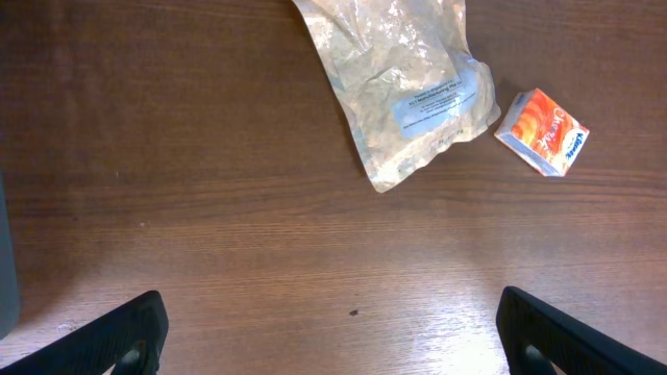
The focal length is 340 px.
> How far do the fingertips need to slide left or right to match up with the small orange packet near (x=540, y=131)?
I'd say 18.9 cm to the right.
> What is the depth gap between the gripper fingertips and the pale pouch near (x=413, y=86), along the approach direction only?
22.3 cm ahead.
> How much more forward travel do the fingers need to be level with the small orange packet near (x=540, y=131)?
Around 23.0 cm forward.
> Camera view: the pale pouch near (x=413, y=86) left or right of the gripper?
Right, that's it.
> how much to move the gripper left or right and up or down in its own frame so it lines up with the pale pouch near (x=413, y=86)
You'd move 6.6 cm to the right and 2.3 cm up.
